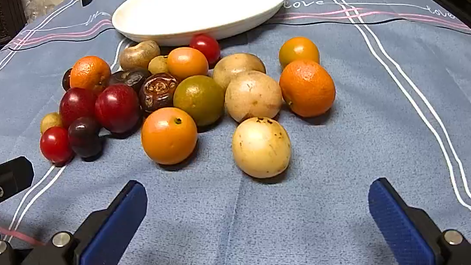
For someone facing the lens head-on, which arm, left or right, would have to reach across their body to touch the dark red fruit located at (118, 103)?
Left
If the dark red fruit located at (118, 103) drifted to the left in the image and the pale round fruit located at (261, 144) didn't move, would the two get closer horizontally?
No
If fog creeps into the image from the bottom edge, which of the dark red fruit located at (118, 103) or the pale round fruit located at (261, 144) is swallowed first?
The pale round fruit
